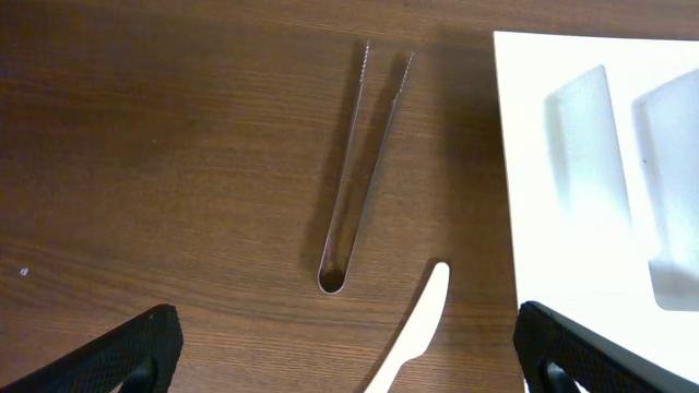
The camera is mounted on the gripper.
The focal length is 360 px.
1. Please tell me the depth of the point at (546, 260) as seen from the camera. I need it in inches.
9.7 in
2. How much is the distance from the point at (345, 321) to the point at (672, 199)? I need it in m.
0.295 m
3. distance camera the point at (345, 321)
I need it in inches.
10.8 in
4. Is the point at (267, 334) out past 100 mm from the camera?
yes
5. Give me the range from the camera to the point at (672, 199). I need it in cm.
30.0 cm
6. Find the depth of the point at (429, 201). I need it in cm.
30.3 cm
